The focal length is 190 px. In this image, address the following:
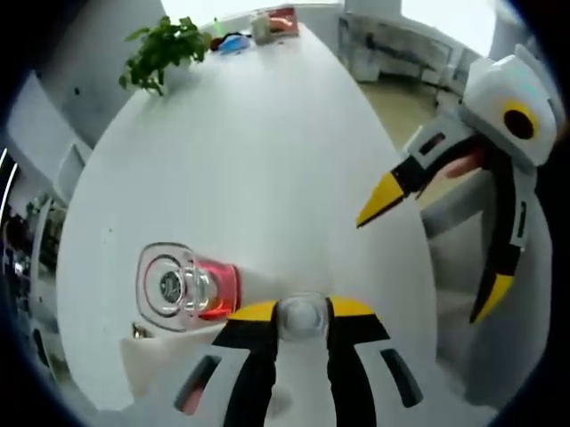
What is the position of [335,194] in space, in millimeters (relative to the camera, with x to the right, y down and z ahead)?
(64, -25, 257)

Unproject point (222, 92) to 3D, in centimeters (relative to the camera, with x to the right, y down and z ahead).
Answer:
(-18.9, -34.0, 43.1)

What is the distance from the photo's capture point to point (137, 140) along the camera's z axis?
0.414 m

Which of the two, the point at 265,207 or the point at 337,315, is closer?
the point at 337,315

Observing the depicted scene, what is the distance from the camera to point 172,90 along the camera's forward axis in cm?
52.8

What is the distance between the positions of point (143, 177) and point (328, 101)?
0.441m

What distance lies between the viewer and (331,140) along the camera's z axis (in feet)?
0.979

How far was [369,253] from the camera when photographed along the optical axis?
218 mm

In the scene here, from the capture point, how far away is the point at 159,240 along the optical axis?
259mm

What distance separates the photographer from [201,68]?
0.587 m

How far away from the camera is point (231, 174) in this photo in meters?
0.293

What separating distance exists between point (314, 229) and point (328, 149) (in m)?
0.139

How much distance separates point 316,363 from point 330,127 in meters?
0.364

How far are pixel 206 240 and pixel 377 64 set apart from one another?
2.232 meters

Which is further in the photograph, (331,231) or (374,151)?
(374,151)

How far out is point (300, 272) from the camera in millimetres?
220
